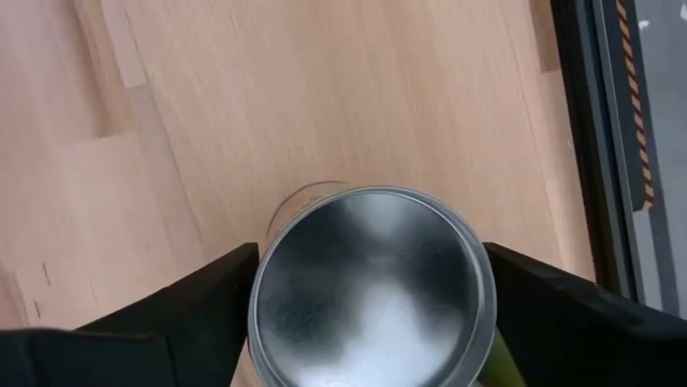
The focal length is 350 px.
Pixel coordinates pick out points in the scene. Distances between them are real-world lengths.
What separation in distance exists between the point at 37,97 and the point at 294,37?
0.161 metres

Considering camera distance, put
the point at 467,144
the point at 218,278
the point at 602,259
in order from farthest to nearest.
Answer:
the point at 602,259
the point at 467,144
the point at 218,278

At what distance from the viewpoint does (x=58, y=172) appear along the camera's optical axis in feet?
0.688

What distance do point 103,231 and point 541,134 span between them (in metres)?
0.304

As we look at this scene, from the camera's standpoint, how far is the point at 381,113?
191 millimetres

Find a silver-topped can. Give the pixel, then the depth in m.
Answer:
(374, 289), 0.098 m

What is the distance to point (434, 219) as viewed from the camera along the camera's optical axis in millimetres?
97

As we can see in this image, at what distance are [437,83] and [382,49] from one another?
0.036 metres

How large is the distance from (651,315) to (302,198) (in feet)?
0.485

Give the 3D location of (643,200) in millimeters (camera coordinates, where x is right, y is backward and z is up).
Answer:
(219, -249, -3)

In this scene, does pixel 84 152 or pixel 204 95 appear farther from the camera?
pixel 84 152

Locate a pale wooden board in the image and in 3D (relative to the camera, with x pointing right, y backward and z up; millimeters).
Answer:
[321,97], at (-10, -186, 53)

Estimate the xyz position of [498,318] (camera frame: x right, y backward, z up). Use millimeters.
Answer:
(44, -96, -34)

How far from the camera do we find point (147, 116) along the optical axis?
216 mm

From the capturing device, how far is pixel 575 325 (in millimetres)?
69

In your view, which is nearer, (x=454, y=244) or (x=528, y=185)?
(x=454, y=244)

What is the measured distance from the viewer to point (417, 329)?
9.9 centimetres

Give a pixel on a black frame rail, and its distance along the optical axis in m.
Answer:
(601, 140), 0.241 m

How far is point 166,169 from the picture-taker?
0.219 meters

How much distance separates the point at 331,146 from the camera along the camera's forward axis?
0.616 feet
